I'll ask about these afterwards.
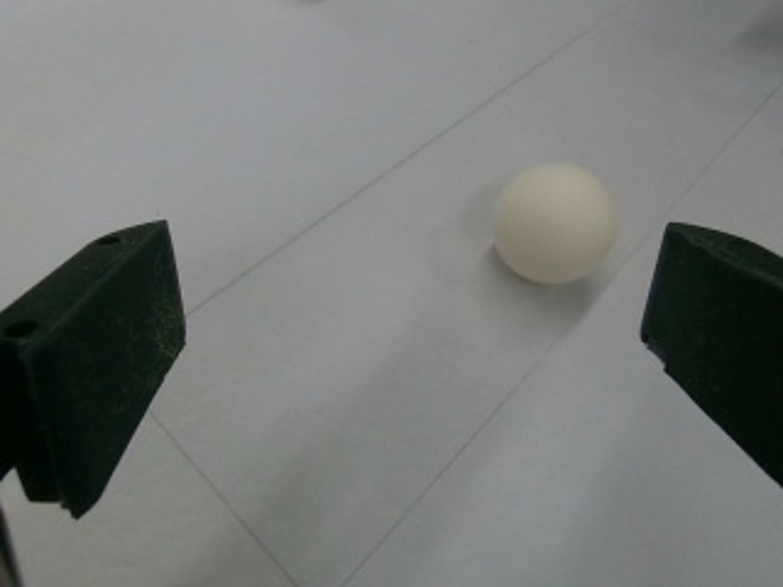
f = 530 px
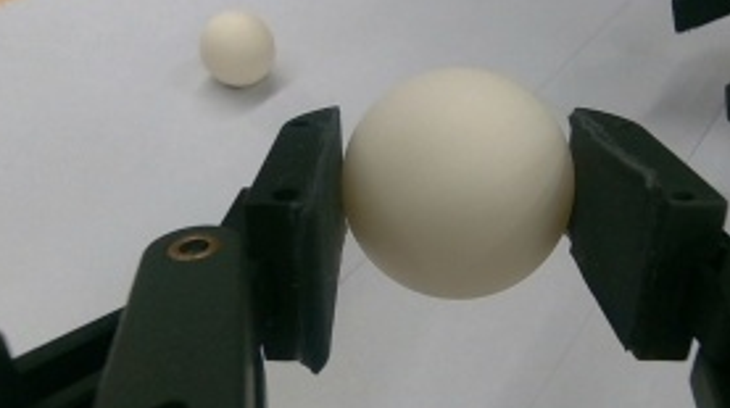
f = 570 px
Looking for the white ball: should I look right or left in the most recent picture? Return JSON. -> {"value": "left"}
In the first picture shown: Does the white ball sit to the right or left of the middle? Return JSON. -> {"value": "right"}
